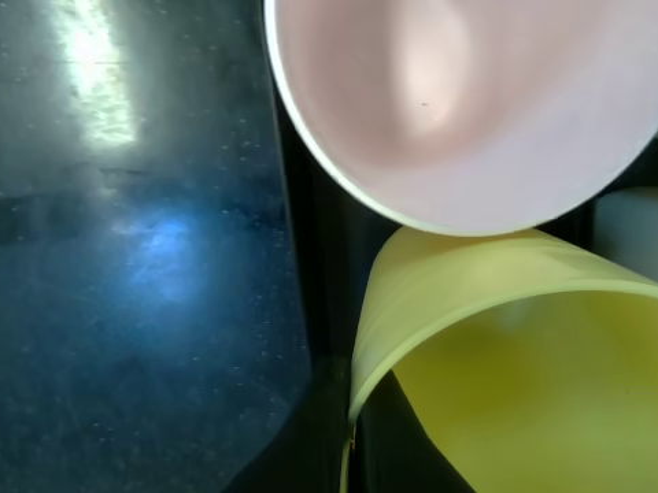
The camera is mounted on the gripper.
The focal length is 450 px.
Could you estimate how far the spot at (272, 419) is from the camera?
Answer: 19.5 centimeters
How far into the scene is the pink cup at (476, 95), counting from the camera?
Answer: 15.4 centimeters
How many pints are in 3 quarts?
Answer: There are 6 pints in 3 quarts.
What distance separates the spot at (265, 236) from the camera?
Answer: 17.2 centimeters
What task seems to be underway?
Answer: The gripper seems to be grasping or placing a cup by its rim.
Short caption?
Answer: Gripper among pastel cups
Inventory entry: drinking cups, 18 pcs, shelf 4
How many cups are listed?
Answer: The entry lists 18 pcs of drinking cups.
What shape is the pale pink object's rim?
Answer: Its rim is round.
